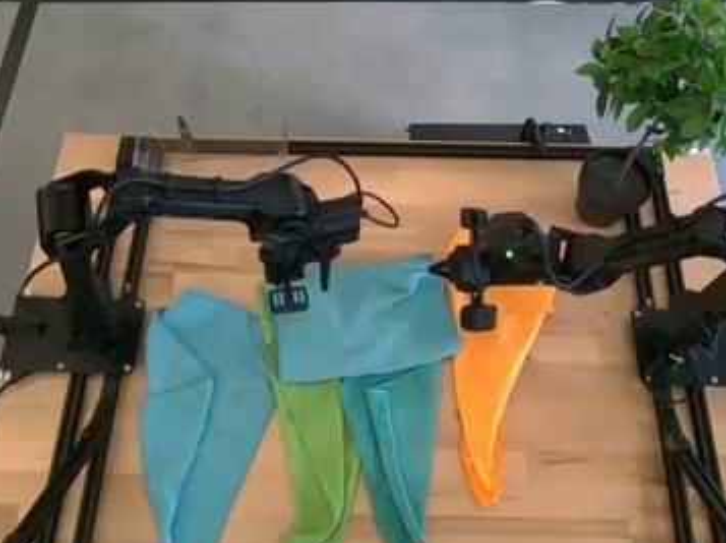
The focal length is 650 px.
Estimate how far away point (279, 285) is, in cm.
96.1
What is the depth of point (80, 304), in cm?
87.5
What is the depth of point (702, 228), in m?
0.717
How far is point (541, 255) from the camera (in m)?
0.878
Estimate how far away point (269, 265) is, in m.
0.951
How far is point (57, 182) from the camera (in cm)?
72.1
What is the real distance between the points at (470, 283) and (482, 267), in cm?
3.3
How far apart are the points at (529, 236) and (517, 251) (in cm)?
2.5
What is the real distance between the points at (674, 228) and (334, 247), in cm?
46.0
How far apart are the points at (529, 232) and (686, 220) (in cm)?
18.6
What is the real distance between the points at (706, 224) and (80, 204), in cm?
69.2
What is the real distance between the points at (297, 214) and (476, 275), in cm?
28.2
